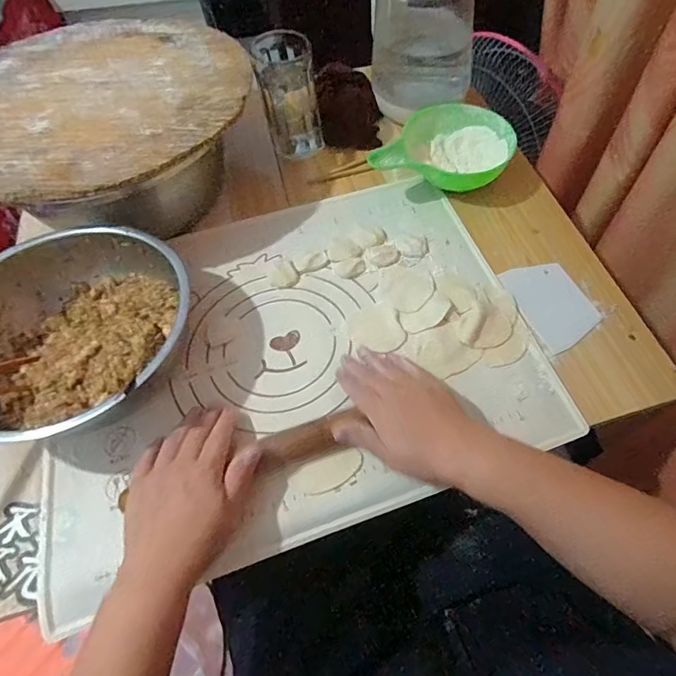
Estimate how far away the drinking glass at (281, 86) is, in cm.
60.5
